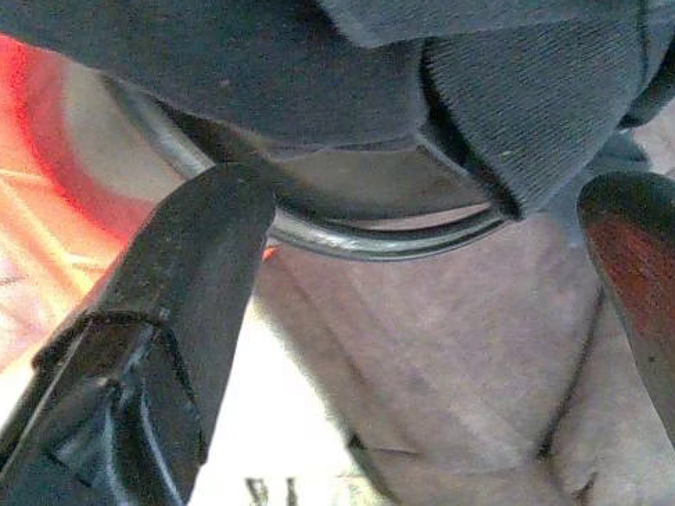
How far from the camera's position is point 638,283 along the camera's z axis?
0.090 meters

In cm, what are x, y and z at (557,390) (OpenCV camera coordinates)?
(27.1, 16.8, 69.2)

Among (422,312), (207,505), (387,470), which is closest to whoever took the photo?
(422,312)

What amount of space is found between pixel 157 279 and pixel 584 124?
100 mm

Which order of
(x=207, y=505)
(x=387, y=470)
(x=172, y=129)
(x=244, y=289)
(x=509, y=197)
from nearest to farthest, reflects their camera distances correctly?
(x=244, y=289) < (x=509, y=197) < (x=172, y=129) < (x=207, y=505) < (x=387, y=470)

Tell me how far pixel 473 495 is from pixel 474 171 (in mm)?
818

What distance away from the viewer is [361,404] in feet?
2.905

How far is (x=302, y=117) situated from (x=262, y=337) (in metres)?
0.833

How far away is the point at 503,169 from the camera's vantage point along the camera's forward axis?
122 millimetres

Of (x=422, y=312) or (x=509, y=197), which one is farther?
(x=422, y=312)

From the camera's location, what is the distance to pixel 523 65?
0.115 meters

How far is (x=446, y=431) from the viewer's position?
0.738 metres

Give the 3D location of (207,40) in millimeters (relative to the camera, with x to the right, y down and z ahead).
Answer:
(-22, -37, 96)

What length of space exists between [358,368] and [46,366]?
758 mm

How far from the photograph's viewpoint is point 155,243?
0.072 metres

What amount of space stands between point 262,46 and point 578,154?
0.074 m

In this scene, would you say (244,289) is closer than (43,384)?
No

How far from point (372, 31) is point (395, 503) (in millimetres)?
1058

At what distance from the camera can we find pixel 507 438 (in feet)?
2.253

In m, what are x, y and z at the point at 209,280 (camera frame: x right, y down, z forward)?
(-0.016, 0.003, 0.072)

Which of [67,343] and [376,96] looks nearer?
[67,343]

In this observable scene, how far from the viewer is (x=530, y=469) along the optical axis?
0.704m

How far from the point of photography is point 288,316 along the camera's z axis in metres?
0.954
